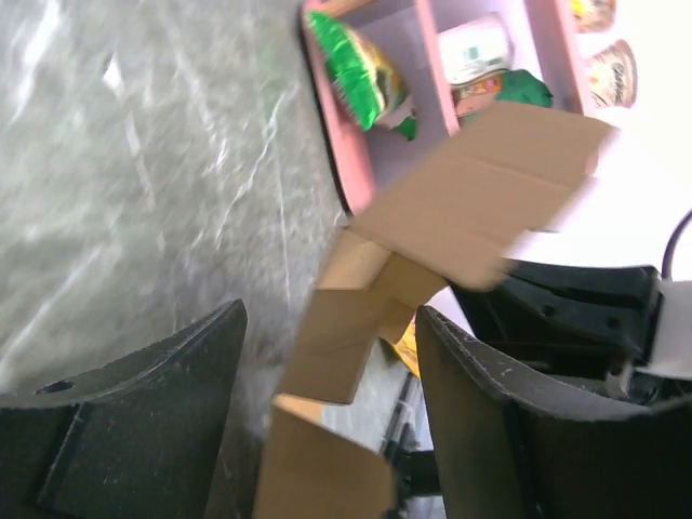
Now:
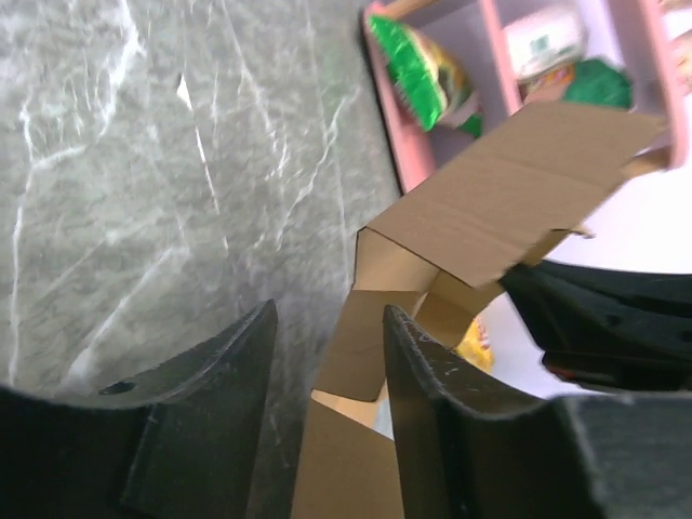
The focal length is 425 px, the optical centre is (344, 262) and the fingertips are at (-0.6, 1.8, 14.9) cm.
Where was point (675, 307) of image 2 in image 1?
[599, 300]
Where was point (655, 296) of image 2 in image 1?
[585, 288]
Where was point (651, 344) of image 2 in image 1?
[580, 335]
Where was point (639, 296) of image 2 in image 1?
[571, 288]
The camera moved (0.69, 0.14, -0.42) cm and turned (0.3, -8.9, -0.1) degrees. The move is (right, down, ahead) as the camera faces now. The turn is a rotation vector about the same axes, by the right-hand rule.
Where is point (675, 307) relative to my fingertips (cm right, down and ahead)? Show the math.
Same point in image 1: (599, 300)
Lens distortion: small, but the shift is too small to rely on once the turn is undone
Depth: about 21.9 cm
Right of the camera: about 17.3 cm
Down from the camera: about 2.4 cm
From the fingertips = (right, down, depth) - fingertips = (17.3, 2.4, 21.9) - (-0.6, 1.8, 14.9) = (17.9, 0.6, 7.0) cm
Would the fingertips close on that exact spot? no
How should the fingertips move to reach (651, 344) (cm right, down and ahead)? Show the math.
Same point in image 1: (580, 335)
Lens distortion: small, but the shift is too small to rely on once the turn is undone
Depth: about 21.3 cm
Right of the camera: about 15.6 cm
Down from the camera: about 4.2 cm
From the fingertips = (right, down, depth) - fingertips = (15.6, 4.2, 21.3) - (-0.6, 1.8, 14.9) = (16.2, 2.4, 6.4) cm
Would the fingertips close on that exact spot? no
